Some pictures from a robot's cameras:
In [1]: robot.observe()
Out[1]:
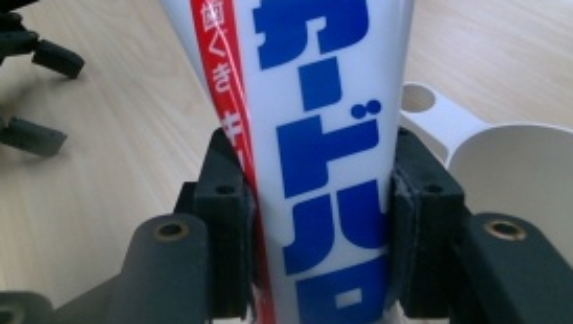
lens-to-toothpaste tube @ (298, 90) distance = 77 mm.
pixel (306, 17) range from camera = 73 mm.
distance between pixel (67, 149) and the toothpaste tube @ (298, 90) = 325 mm.
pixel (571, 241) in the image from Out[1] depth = 207 mm.
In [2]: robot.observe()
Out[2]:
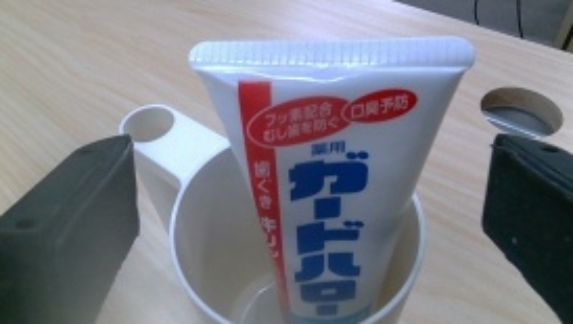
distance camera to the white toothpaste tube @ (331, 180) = 111 mm.
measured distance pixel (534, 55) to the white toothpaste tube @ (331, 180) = 292 mm.
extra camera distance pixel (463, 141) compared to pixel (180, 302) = 57 mm.
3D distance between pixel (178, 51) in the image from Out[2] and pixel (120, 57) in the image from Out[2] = 50 mm.
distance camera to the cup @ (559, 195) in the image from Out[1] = 203 mm.
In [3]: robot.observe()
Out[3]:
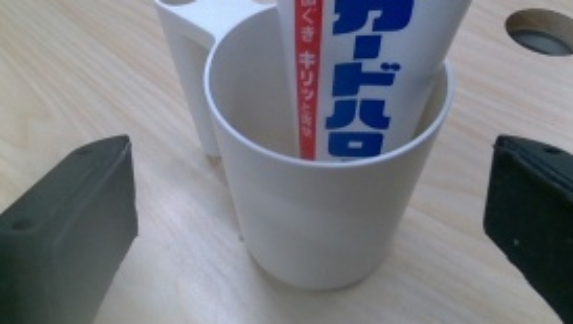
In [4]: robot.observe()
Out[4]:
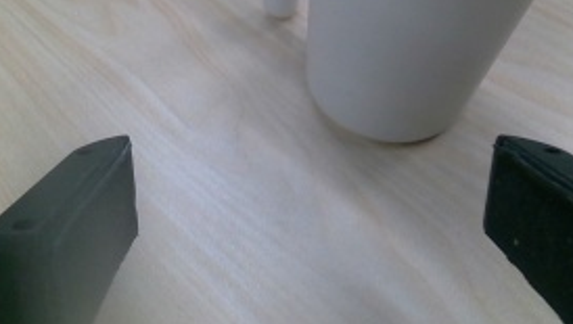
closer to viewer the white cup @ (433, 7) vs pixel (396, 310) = The white cup @ (433, 7).
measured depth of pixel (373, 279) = 161 mm.
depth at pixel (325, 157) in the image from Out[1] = 82 mm.
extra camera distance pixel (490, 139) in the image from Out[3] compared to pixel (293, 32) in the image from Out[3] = 123 mm.
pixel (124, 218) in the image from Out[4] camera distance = 92 mm.
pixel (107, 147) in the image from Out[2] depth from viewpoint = 88 mm.
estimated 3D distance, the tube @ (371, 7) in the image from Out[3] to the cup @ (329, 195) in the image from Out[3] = 51 mm.
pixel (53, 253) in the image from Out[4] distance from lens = 64 mm.
